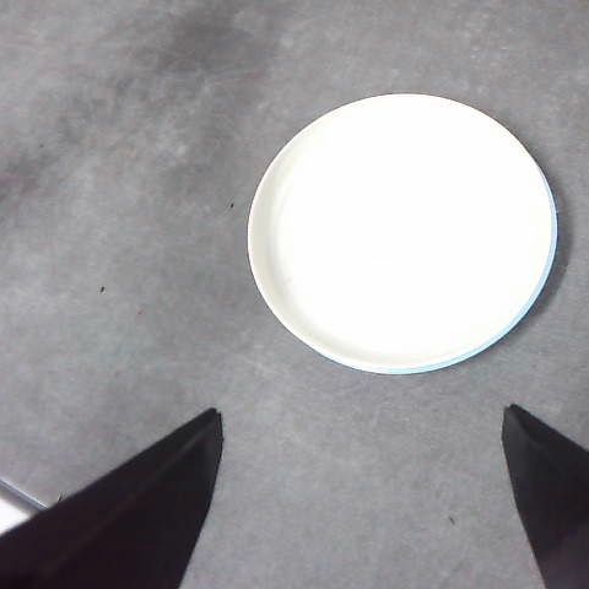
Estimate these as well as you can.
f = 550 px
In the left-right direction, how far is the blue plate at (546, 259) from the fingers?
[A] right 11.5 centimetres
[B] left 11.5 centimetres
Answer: A
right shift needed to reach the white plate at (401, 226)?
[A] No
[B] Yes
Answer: B
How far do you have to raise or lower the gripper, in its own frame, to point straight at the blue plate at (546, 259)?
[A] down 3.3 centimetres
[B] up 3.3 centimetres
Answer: A
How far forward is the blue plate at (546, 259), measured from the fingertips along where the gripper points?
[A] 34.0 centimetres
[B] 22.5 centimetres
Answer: B
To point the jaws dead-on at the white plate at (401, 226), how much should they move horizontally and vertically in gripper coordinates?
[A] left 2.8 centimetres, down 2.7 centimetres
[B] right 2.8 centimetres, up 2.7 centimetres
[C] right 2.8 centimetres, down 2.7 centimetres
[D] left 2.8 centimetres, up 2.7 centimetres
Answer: C
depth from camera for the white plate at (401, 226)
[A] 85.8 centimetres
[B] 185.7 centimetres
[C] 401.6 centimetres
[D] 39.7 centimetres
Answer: D
